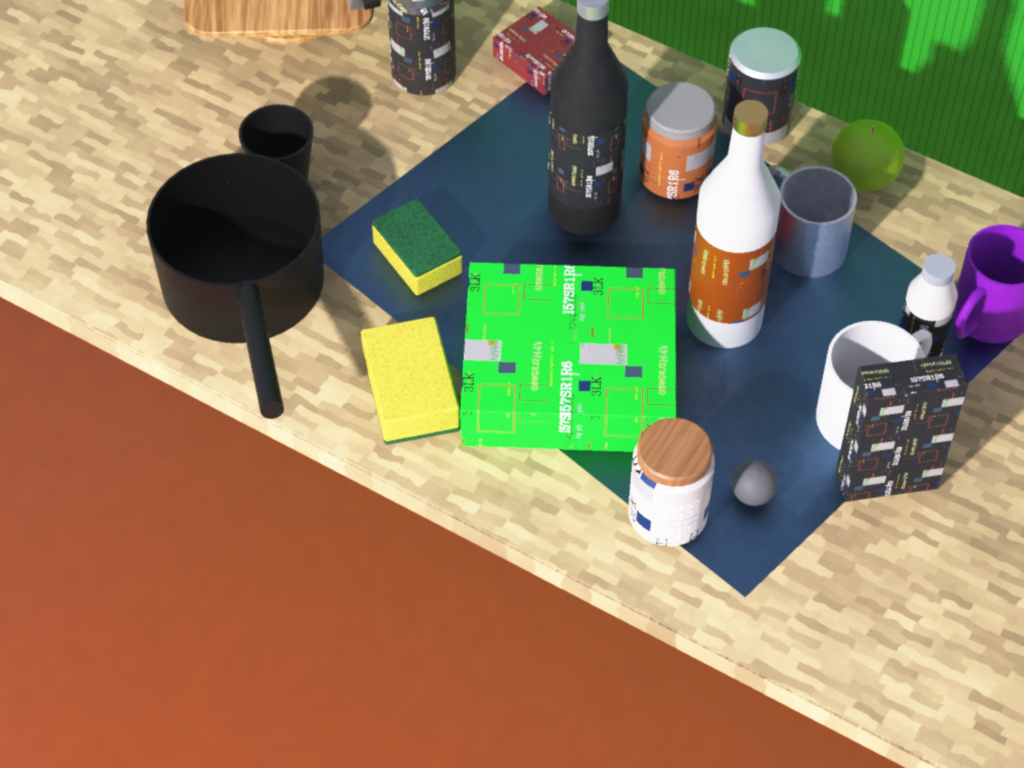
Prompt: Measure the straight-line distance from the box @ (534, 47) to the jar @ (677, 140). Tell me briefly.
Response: Estimated: 0.24 m.

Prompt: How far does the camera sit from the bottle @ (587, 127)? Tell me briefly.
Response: The bottle @ (587, 127) sits about 2.12 m away.

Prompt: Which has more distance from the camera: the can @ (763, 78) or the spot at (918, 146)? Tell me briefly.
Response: That would be the spot at (918, 146).

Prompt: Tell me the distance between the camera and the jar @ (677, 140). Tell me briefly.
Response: The camera is 2.21 m from the jar @ (677, 140).

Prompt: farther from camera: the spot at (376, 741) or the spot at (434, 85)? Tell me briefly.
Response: That's the spot at (376, 741).

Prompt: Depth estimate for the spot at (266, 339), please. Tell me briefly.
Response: About 2.04 m from the camera.

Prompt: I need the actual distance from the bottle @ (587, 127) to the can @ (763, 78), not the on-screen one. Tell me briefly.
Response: Close to 0.23 m.

